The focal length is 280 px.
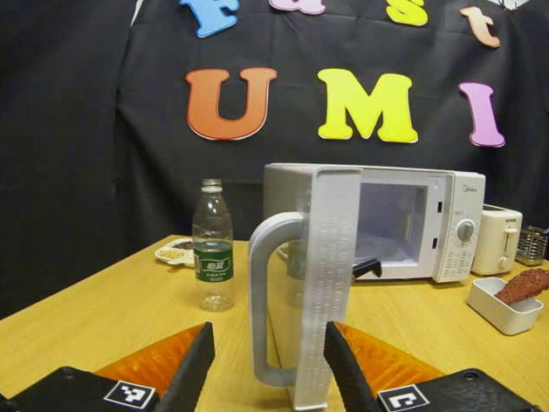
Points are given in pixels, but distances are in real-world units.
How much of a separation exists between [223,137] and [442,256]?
0.710 m

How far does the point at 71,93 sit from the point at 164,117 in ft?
1.099

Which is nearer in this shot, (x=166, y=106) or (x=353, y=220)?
(x=353, y=220)

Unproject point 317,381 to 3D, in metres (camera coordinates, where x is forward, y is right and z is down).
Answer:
(0.169, 0.031, 0.150)

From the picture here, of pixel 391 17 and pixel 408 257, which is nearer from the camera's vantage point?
pixel 408 257

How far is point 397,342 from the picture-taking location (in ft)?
0.959

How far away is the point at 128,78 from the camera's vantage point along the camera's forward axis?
77.7cm

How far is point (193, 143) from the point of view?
83.6 cm

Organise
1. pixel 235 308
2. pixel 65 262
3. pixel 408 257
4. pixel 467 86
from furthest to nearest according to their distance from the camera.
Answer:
pixel 467 86 → pixel 65 262 → pixel 408 257 → pixel 235 308

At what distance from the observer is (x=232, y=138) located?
2.764ft

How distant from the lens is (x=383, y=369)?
0.283 ft

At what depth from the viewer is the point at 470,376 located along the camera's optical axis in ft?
0.202

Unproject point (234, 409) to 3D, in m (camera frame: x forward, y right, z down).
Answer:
(0.189, -0.038, 0.212)

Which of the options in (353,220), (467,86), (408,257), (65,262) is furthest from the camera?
(467,86)

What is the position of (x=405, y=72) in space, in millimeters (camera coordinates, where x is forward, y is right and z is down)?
(809, 464, -542)

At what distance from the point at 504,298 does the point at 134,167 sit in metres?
1.023

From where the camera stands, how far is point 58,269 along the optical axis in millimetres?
617

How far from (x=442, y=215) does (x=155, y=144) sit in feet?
2.712

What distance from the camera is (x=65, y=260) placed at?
2.101 ft

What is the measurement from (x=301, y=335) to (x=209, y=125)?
809mm

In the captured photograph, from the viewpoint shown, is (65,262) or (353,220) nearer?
(353,220)

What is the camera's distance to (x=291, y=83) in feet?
2.748

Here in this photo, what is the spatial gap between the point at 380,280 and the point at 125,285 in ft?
1.573
